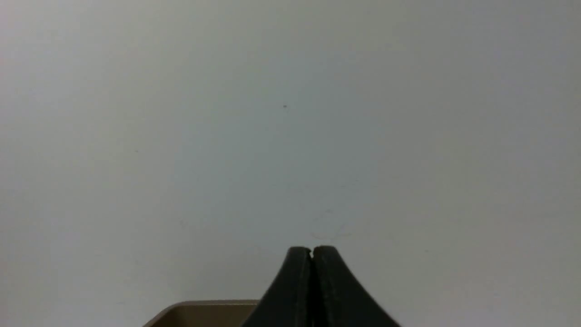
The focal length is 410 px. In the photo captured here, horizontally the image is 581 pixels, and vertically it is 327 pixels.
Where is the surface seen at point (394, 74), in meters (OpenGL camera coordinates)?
(0.106, 0.107, -0.458)

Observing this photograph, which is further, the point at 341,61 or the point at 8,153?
the point at 8,153

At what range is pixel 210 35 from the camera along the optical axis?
45.9 cm

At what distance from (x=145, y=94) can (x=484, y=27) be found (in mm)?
383

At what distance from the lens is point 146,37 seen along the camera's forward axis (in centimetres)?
46.3

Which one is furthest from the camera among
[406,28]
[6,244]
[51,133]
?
[6,244]

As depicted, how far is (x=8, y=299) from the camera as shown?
1.832ft

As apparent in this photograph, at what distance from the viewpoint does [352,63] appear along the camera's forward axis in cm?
45.8

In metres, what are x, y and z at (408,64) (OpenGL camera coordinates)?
(0.120, 0.117, -0.455)

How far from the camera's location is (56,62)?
47.8 centimetres

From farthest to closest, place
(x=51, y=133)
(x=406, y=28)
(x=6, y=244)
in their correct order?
(x=6, y=244), (x=51, y=133), (x=406, y=28)

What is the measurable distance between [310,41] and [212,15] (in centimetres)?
11.1

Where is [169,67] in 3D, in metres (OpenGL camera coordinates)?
(-0.147, 0.117, -0.470)

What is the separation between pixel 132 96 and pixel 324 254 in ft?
1.431

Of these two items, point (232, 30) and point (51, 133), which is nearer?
point (232, 30)

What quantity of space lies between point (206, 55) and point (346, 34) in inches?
6.20

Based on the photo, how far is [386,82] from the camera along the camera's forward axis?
1.513 feet

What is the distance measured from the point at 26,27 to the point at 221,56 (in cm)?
22.8

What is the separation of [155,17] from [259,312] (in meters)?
0.450

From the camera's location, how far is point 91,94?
1.588 feet

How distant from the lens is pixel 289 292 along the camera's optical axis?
0.291 feet

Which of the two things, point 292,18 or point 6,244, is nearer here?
point 292,18

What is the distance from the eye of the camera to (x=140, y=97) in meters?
0.481
